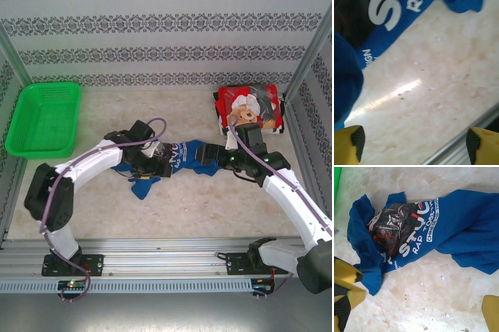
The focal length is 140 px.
In the image seen by the wrist camera, must the arm shift upward or downward to aim at the royal blue t-shirt at pixel (466, 222)? Use a full sentence.
In the gripper's camera frame, the direction toward the royal blue t-shirt at pixel (466, 222) is up.
Work out how far left or right the royal blue t-shirt at pixel (466, 222) is from the claw. [cm] No need to be exact. Use a full sentence.
I need to move sideways to line up with the royal blue t-shirt at pixel (466, 222), and the move is 9 cm to the right.
Approach-axis distance from fingertips to the royal blue t-shirt at pixel (466, 222), please. [cm] No need to be exact. Use a full sentence.
The approach depth from the fingertips to the royal blue t-shirt at pixel (466, 222) is about 17 cm.
